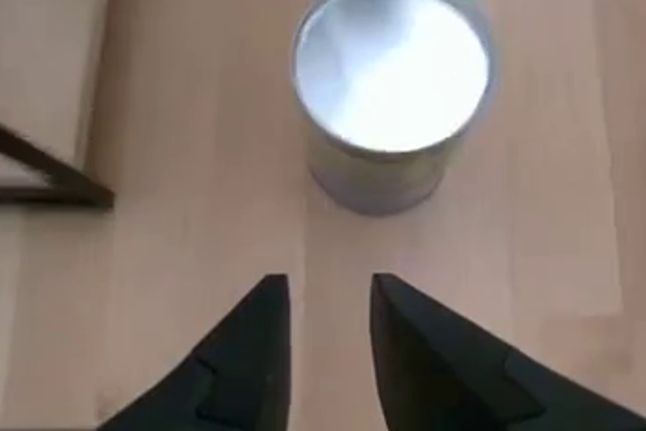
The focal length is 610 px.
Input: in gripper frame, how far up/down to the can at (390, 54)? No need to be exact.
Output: Up 3 cm.
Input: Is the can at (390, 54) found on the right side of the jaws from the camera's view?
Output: Yep.
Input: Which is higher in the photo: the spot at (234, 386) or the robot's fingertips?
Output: The robot's fingertips.
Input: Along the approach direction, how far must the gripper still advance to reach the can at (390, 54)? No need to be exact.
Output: Approximately 11 cm.
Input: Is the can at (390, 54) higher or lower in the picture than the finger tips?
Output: Higher.
